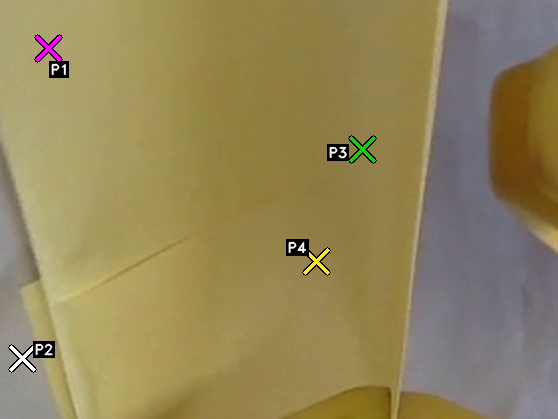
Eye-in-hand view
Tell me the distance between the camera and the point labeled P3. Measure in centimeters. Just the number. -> 13.0
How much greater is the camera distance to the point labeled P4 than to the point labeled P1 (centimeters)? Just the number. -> 3.4
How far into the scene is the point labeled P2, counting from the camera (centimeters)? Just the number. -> 8.3
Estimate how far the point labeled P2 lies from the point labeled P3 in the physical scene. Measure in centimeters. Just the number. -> 6.6
